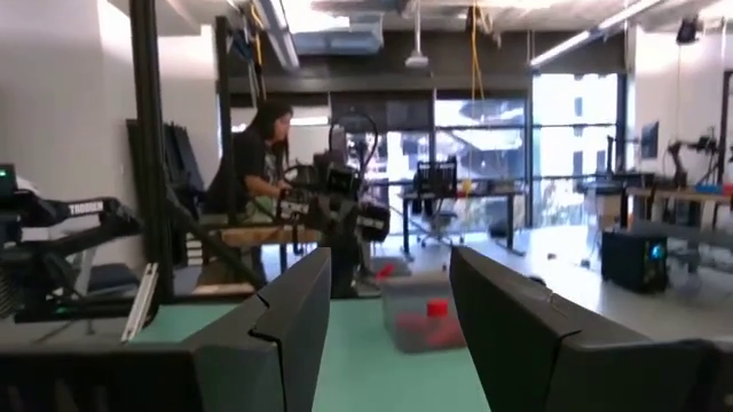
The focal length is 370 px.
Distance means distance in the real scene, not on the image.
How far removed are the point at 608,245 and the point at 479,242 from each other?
65.49 inches

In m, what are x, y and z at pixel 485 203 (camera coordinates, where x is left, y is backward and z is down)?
(-1.570, -4.854, -0.017)

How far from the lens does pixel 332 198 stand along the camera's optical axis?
616 mm

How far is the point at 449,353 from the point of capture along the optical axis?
0.553 m

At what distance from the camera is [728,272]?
3.138m

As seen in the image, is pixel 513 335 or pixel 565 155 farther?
pixel 565 155

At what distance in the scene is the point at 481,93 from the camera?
16.088 ft

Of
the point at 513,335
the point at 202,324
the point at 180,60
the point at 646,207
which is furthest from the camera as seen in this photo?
the point at 180,60

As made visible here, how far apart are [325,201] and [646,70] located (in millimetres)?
5414

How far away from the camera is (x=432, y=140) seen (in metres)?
4.959

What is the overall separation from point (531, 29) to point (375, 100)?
213.8 cm

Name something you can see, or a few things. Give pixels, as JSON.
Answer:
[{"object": "person", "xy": [258, 156]}]

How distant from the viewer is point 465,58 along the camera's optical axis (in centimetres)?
489.3

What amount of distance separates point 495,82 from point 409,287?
190.72 inches

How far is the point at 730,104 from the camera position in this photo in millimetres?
3286

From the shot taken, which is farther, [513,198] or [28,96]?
[513,198]

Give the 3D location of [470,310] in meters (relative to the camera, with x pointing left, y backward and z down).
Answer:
(-0.027, -0.094, 0.027)

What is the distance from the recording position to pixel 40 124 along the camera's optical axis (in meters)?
3.405
